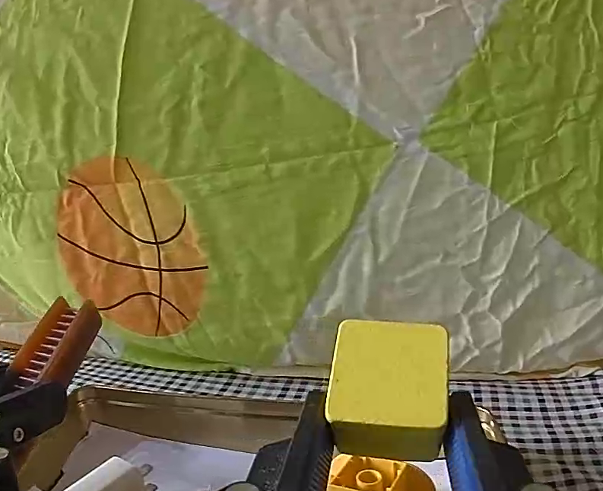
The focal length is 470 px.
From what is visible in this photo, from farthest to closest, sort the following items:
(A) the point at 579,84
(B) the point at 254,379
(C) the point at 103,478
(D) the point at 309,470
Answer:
(B) the point at 254,379, (A) the point at 579,84, (C) the point at 103,478, (D) the point at 309,470

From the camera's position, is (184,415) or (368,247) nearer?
(184,415)

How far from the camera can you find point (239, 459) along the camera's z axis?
287 millimetres

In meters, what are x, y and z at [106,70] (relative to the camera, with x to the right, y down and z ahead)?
(-0.178, -0.155, 0.370)

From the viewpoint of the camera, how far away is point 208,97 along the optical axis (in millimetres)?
366

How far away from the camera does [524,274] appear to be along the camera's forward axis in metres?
0.360

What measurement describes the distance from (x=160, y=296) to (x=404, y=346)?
0.322 metres

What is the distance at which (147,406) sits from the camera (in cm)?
30.1

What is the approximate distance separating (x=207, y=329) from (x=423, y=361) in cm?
31.3

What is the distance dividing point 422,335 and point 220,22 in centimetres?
33.6

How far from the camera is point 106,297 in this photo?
1.319 feet

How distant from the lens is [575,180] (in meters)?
0.343

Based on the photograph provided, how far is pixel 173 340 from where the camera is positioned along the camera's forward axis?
1.338 ft

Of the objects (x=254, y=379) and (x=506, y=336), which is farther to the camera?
(x=254, y=379)

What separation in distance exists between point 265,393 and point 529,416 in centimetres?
22.6

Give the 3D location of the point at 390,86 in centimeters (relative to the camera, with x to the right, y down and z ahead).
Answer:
(6.6, -12.7, 35.1)

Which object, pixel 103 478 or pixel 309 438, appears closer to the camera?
pixel 309 438

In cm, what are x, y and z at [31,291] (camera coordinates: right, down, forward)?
(-28.3, 4.0, 42.7)

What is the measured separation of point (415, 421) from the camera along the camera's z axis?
99 mm

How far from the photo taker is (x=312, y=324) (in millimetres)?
389

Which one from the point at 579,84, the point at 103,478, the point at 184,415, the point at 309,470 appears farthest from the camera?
the point at 579,84

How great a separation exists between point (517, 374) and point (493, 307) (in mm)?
78

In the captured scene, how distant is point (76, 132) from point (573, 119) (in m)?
0.432
